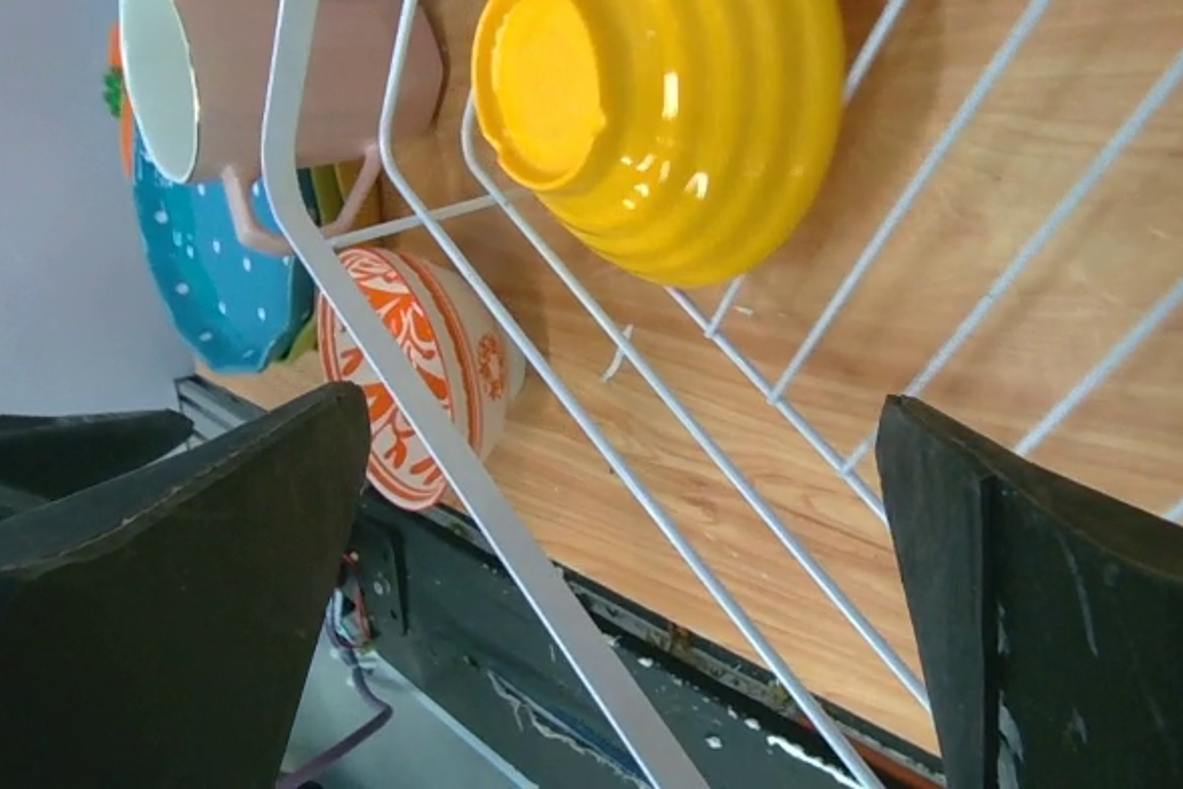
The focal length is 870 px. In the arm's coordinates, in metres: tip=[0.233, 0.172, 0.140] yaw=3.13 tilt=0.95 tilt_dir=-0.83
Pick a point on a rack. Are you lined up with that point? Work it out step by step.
Rack: at (646, 737)
Where the gripper would land, going straight down: (955, 285)
Error right in the picture: about -0.012 m
Error up in the picture: about -0.086 m
Picture right, in the arm's axes = (cos(yaw), sin(yaw)) = (cos(3.13), sin(3.13)) = (-1.000, 0.012)
Picture up, in the arm's axes = (-sin(yaw), cos(yaw)) = (-0.012, -1.000)
Move = error right * picture right + error up * picture up = -0.012 * (-1.000, 0.012) + (-0.086) * (-0.012, -1.000) = (0.013, 0.086) m
New position = tip + move = (0.233, 0.172) + (0.013, 0.086) = (0.246, 0.258) m
Distance to move = sqrt(0.013^2 + 0.086^2) = 0.087 m
Lined up (within 0.02 m)? 0.087 >= 0.02, so no
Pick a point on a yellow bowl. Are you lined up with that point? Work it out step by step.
Yellow bowl: at (658, 45)
Where the gripper would land, going straight down: (955, 285)
Error right in the picture: about -0.047 m
Error up in the picture: about 0.063 m
Picture right, in the arm's axes = (cos(yaw), sin(yaw)) = (cos(3.13), sin(3.13)) = (-1.000, 0.012)
Picture up, in the arm's axes = (-sin(yaw), cos(yaw)) = (-0.012, -1.000)
Move = error right * picture right + error up * picture up = -0.047 * (-1.000, 0.012) + 0.063 * (-0.012, -1.000) = (0.046, -0.064) m
New position = tip + move = (0.233, 0.172) + (0.046, -0.064) = (0.279, 0.108) m
Distance to move = sqrt(0.046^2 + (-0.064)^2) = 0.079 m
Lined up (within 0.02 m)? 0.079 >= 0.02, so no
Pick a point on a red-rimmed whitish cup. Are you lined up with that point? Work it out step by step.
Red-rimmed whitish cup: at (463, 355)
Where the gripper would land, going straight down: (955, 285)
Error right in the picture: about -0.173 m
Error up in the picture: about -0.045 m
Picture right, in the arm's axes = (cos(yaw), sin(yaw)) = (cos(3.13), sin(3.13)) = (-1.000, 0.012)
Picture up, in the arm's axes = (-sin(yaw), cos(yaw)) = (-0.012, -1.000)
Move = error right * picture right + error up * picture up = -0.173 * (-1.000, 0.012) + (-0.045) * (-0.012, -1.000) = (0.174, 0.043) m
New position = tip + move = (0.233, 0.172) + (0.174, 0.043) = (0.407, 0.215) m
Distance to move = sqrt(0.174^2 + 0.043^2) = 0.179 m
Lined up (within 0.02 m)? 0.179 >= 0.02, so no
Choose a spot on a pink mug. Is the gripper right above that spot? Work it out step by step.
Pink mug: at (196, 9)
Where the gripper would land, going straight down: (955, 285)
Error right in the picture: about -0.236 m
Error up in the picture: about 0.084 m
Picture right, in the arm's axes = (cos(yaw), sin(yaw)) = (cos(3.13), sin(3.13)) = (-1.000, 0.012)
Picture up, in the arm's axes = (-sin(yaw), cos(yaw)) = (-0.012, -1.000)
Move = error right * picture right + error up * picture up = -0.236 * (-1.000, 0.012) + 0.084 * (-0.012, -1.000) = (0.235, -0.087) m
New position = tip + move = (0.233, 0.172) + (0.235, -0.087) = (0.468, 0.085) m
Distance to move = sqrt(0.235^2 + (-0.087)^2) = 0.251 m
Lined up (within 0.02 m)? 0.251 >= 0.02, so no
